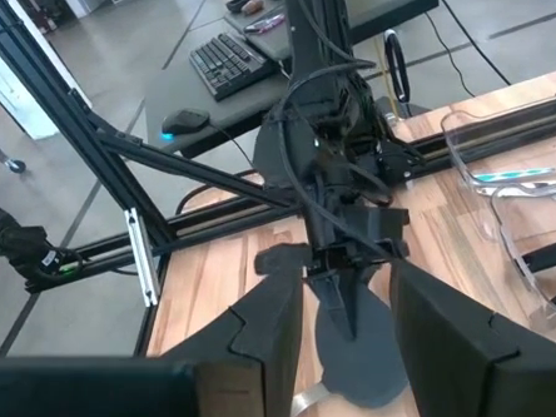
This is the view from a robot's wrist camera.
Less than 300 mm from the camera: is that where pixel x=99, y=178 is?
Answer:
No.
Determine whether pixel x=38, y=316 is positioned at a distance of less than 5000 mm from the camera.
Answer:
Yes.
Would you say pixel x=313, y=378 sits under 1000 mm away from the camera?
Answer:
Yes.
